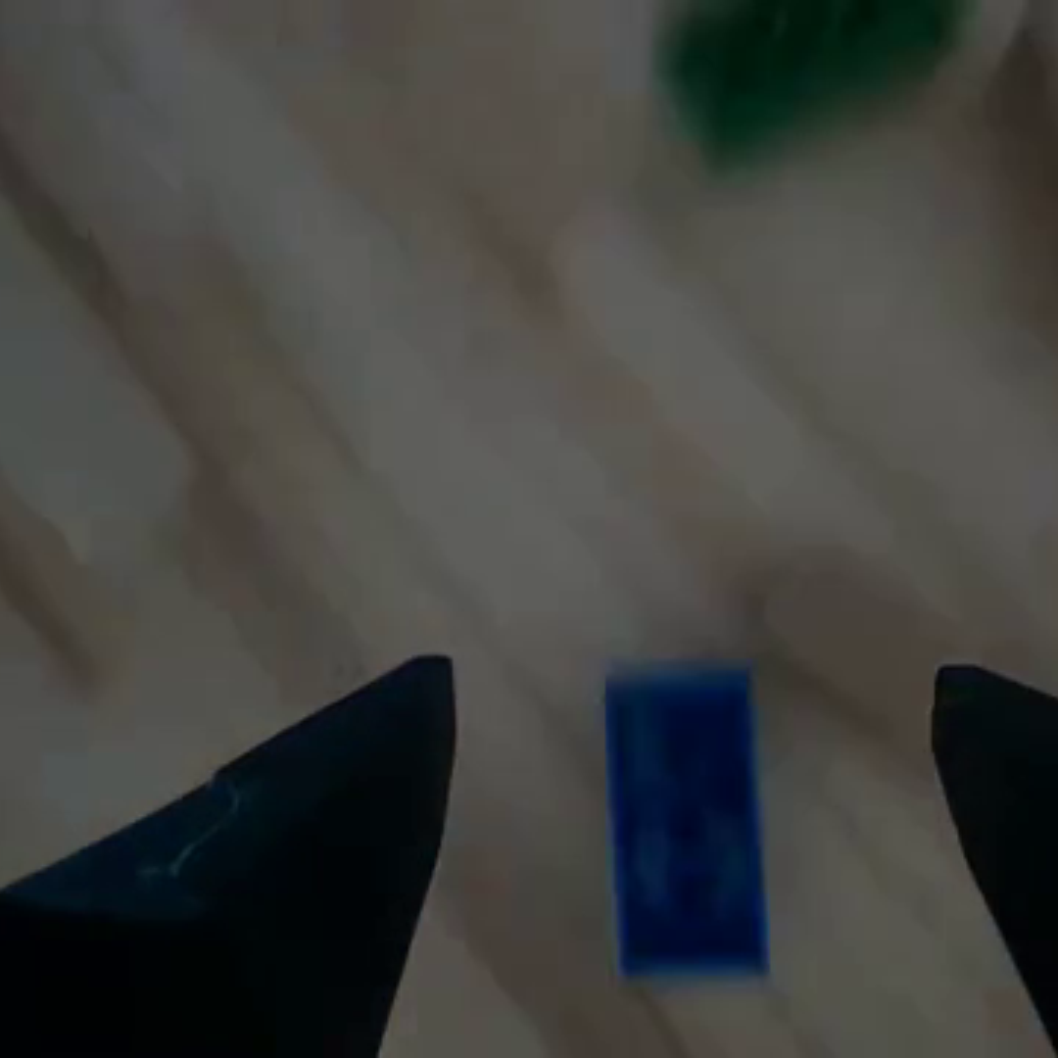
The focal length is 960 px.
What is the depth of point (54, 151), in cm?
25.0
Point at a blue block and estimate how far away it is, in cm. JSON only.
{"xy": [686, 818], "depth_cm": 20.0}
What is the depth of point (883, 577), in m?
0.224
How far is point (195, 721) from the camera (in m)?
0.242
